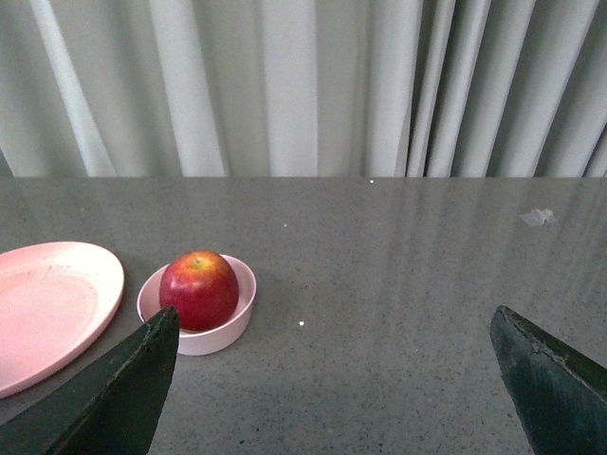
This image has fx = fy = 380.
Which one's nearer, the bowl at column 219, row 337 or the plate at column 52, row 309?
The bowl.
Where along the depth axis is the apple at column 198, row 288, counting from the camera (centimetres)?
34.8 cm.
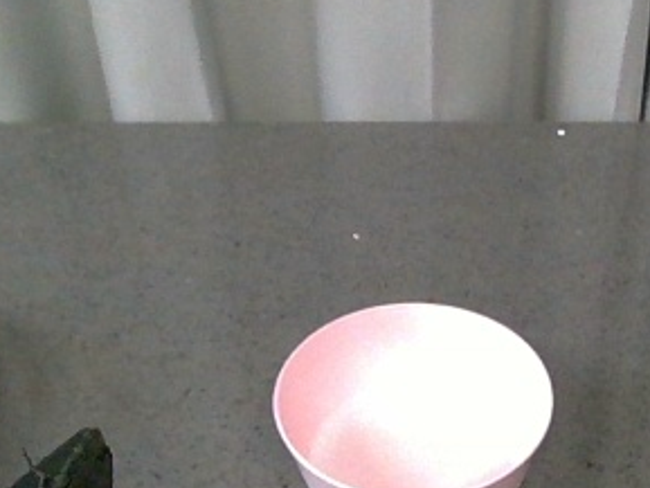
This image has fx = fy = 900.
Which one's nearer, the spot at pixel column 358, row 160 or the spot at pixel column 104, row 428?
The spot at pixel column 104, row 428.
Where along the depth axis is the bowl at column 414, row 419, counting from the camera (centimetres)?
43.3 cm.
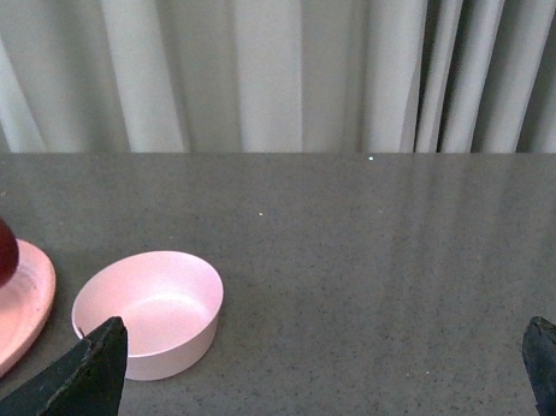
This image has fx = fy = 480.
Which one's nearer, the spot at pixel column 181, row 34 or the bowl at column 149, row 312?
The bowl at column 149, row 312.
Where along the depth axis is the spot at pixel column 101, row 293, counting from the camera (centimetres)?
41.3 cm.
